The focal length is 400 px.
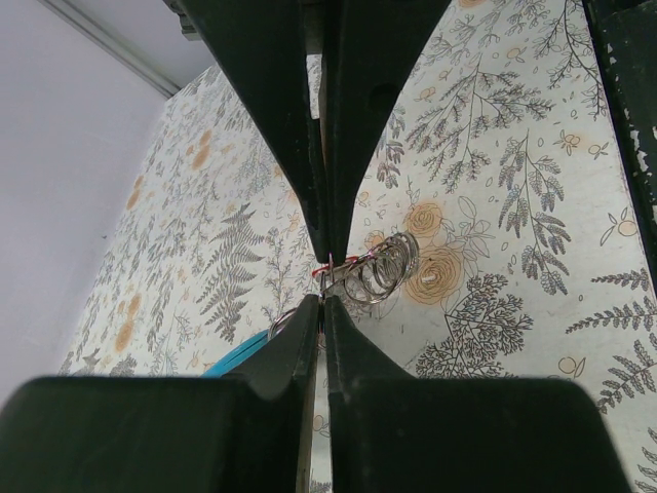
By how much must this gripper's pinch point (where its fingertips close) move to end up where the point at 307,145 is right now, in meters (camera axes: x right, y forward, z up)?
(-0.003, -0.041, 0.047)

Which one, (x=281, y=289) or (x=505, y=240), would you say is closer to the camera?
(x=505, y=240)

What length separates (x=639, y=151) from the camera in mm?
202

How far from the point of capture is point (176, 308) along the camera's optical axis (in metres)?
0.44

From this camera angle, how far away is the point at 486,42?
304 millimetres

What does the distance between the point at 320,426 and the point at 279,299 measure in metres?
0.11

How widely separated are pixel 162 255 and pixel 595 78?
484mm

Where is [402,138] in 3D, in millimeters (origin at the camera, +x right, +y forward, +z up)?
(58, 320, 91)

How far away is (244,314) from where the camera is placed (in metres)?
0.35

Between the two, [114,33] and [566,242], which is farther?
[114,33]

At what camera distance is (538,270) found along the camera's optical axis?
0.691ft

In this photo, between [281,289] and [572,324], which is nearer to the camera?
[572,324]

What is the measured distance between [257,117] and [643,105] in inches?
8.64

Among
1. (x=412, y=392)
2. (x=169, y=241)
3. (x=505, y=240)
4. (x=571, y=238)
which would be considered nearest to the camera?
(x=412, y=392)

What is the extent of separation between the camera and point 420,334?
0.784ft

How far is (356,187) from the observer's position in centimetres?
12.5

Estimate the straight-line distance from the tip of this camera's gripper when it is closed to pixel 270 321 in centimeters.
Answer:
19.0

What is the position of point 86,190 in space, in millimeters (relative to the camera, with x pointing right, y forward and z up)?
(-428, 693, 107)

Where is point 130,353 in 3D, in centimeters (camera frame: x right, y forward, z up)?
(-23.3, 46.2, -11.9)

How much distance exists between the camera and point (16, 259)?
59.5cm

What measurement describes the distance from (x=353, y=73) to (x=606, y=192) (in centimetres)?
18.0

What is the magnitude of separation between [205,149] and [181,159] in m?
0.07

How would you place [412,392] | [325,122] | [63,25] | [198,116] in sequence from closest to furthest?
[412,392]
[325,122]
[198,116]
[63,25]

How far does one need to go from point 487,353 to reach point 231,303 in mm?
242

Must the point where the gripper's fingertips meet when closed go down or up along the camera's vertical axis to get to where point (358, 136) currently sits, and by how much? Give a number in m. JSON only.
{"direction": "up", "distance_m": 0.050}

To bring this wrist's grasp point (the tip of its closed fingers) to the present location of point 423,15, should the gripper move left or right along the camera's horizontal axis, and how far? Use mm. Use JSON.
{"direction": "right", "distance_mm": 21}

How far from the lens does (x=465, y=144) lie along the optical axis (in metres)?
0.28
